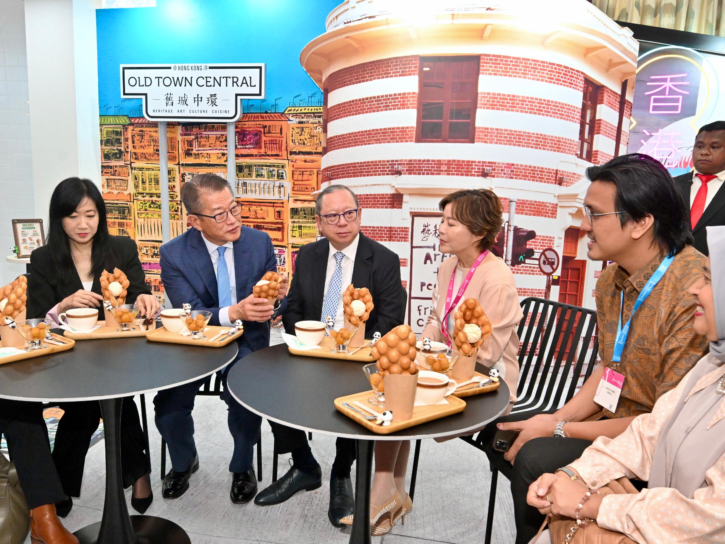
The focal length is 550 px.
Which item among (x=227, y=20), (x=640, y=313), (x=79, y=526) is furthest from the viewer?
(x=227, y=20)

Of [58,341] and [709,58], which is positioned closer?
[58,341]

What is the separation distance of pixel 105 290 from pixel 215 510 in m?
1.24

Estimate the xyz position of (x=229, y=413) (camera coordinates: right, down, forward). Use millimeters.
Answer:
(-719, 765, 2916)

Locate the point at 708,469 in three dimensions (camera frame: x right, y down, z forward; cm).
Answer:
(81, 46, 132)

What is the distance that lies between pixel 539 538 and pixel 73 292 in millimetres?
2372

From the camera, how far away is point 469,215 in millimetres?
2514

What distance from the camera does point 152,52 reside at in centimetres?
530

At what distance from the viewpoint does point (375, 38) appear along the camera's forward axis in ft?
14.5

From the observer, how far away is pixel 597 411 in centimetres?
220

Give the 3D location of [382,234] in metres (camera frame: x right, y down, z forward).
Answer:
(0.16, -0.32, 4.74)

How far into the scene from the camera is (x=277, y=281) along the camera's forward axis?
2.53 meters

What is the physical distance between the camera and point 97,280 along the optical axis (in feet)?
9.12

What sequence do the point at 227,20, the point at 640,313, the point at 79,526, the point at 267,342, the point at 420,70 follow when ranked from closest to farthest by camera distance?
1. the point at 640,313
2. the point at 79,526
3. the point at 267,342
4. the point at 420,70
5. the point at 227,20

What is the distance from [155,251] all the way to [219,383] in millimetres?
3184

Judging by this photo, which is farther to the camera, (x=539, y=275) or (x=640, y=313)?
(x=539, y=275)

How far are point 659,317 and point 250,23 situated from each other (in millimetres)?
4642

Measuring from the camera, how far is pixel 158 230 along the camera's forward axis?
5.69 meters

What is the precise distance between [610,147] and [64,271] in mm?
4420

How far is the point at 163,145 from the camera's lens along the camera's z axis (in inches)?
214

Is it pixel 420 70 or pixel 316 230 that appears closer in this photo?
pixel 420 70

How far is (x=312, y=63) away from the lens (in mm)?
4923

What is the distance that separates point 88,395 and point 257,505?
1.42 m
